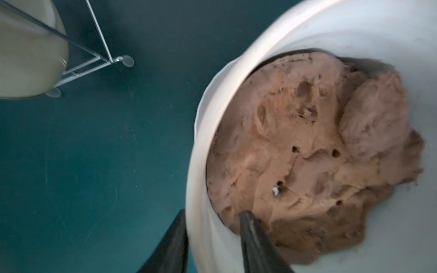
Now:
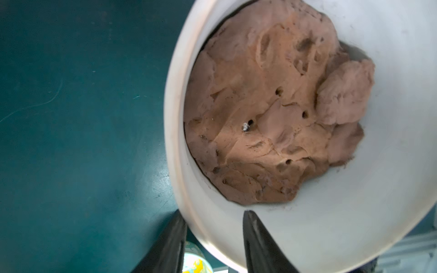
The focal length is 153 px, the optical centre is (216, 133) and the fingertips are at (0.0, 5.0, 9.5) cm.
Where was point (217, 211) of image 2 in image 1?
out of view
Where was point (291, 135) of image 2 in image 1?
[329, 181]
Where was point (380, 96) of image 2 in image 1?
[423, 95]
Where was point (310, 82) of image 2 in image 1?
[326, 124]
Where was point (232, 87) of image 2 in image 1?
[247, 167]
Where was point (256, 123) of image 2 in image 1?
[286, 185]
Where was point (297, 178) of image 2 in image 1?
[358, 216]
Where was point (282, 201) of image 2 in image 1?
[351, 246]
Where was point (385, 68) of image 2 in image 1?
[413, 69]
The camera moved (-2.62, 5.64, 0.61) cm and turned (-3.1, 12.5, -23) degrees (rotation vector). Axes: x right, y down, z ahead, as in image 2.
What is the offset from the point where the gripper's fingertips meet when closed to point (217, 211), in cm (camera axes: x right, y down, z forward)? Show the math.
In image 1: out of view, so can't triangulate
Estimated depth ~ 12.3 cm
Right of the camera ~ 0.0 cm
Down from the camera ~ 5.9 cm
From the fingertips = (right, down, depth) - fingertips = (0.0, 5.9, 12.3) - (0.0, 5.0, 9.5) = (0.0, 0.9, 2.8) cm
Is that point where the fingertips would close? no
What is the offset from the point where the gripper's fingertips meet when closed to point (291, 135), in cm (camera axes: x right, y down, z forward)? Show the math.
In image 1: (329, 181)
Lens distortion: small
Without the rotation = (329, 181) rotated by (3.1, -12.5, 23) degrees = (262, 197)
Shift in y = 197 - 135 = 62 px
Pixels from centre = 197 - 133 = 64 px
Depth = (focal length * move down - pixels from centre * move ahead) / shift = (153 * 5.64 - 64 * 0.61) / 62 = (862.92 - 39.04) / 62 = 823.88 / 62 = 13.3 cm
Right of the camera = (x - centre x) * depth / focal length = (291 - 216) * 13.3 / 153 = 6.5 cm
Down from the camera = (y - centre y) * depth / focal length = (135 - 133) * 13.3 / 153 = 0.2 cm
From the fingertips = (right, down, depth) - fingertips = (6.5, 0.2, 13.3) - (0.0, 5.0, 9.5) = (6.5, -4.8, 3.8) cm
Is that point where the fingertips would close? no
